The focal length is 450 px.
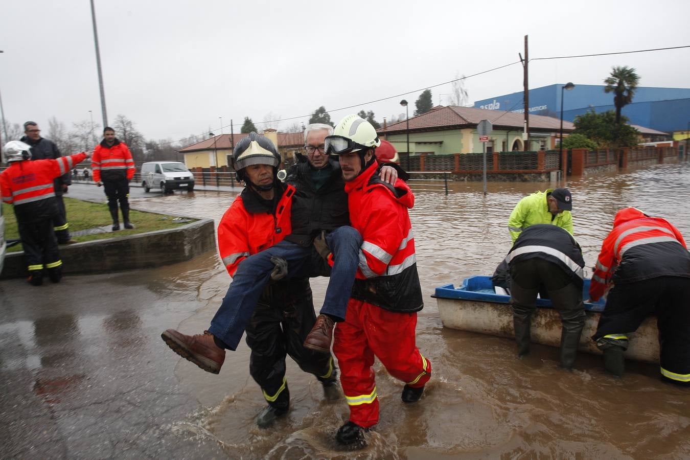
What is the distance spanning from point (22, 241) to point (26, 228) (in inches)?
8.2

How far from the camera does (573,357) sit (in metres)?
3.85

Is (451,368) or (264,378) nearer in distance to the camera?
(264,378)

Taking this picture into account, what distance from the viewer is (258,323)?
3.05 m

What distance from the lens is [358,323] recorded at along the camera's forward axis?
303 centimetres

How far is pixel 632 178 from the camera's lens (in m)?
25.3

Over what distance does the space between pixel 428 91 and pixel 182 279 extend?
7680 centimetres

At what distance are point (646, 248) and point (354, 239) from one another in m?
2.40

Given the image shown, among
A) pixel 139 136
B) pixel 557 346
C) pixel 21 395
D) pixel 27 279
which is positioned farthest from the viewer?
pixel 139 136

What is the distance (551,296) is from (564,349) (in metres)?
0.48

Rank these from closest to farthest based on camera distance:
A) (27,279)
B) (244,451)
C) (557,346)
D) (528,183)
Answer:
(244,451) → (557,346) → (27,279) → (528,183)

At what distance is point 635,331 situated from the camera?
143 inches

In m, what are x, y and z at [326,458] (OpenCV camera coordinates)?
(-0.11, 1.42, 2.81)

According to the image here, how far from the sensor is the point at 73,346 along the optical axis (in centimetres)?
446

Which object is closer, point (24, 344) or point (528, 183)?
point (24, 344)

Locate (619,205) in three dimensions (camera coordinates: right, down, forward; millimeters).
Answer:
(8450, -764, 13984)

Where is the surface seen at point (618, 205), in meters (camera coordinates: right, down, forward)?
(8.42, -0.76, 13.99)

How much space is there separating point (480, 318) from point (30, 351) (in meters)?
4.39

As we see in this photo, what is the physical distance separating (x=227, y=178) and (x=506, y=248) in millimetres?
23576

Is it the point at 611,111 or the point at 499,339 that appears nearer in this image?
the point at 499,339

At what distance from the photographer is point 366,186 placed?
9.37 feet

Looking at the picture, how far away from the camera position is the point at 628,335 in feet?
12.3

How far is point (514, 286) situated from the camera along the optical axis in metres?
3.99
